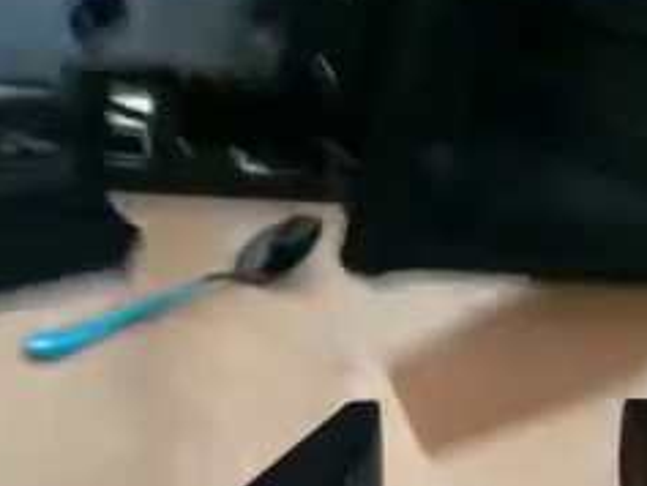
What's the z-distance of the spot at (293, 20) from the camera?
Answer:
~0.100m
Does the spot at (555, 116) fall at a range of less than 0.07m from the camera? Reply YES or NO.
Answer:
NO
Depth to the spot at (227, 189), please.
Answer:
~0.638m
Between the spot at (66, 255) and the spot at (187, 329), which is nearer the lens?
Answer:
the spot at (66, 255)
